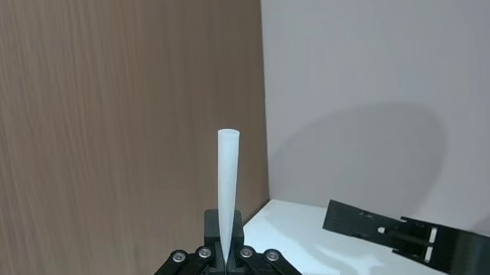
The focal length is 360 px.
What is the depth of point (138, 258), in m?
0.481
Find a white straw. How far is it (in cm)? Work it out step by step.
Pixel: (229, 137)
Edges: (228, 129), (228, 254)
Apparent size = 254 - 129 = 125 px
Actual size ≈ 5.5 cm
Distance = focal length * actual size / apparent size = 360 * 5.5 / 125 = 15.8 cm
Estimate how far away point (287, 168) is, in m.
0.798
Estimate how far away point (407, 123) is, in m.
0.639
